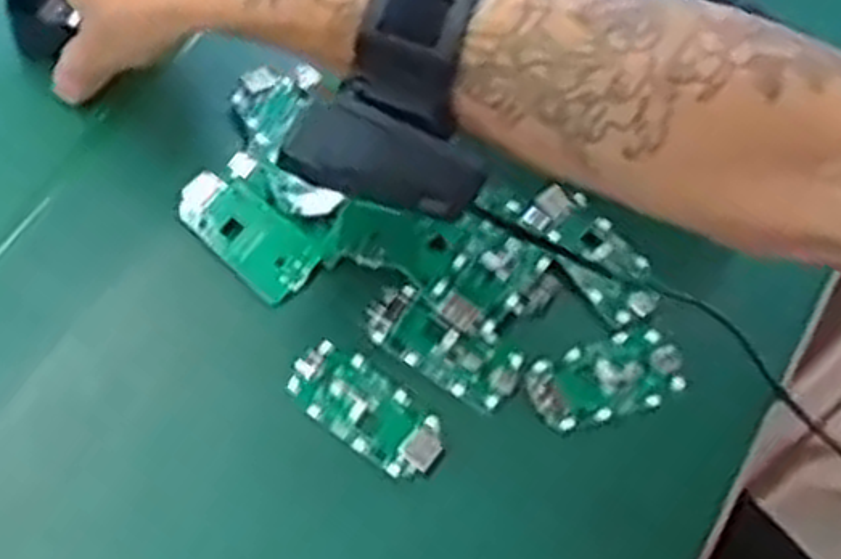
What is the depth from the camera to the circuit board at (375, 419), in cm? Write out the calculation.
Edges: (298, 359), (438, 464)
Actual span parallel to the image plane: about 6.8 cm
Apparent span = sqrt((438 - 298)^2 + (464 - 359)^2) = 175 px
Focal length: about 1160 px
Distance from the camera = focal length * actual span / apparent span = 1160 * 6.8 / 175 = 45.1 cm
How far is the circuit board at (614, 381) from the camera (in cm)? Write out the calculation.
Edges: (527, 402), (682, 358)
Actual span parallel to the image plane: about 6.5 cm
Apparent span = sqrt((682 - 527)^2 + (402 - 358)^2) = 161 px
Distance from the camera = focal length * actual span / apparent span = 1160 * 6.5 / 161 = 46.8 cm
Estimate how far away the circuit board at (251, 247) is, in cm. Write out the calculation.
Edges: (197, 175), (308, 283)
Actual span parallel to the image plane: about 6.6 cm
Apparent span = sqrt((308 - 197)^2 + (283 - 175)^2) = 155 px
Distance from the camera = focal length * actual span / apparent span = 1160 * 6.6 / 155 = 49.4 cm
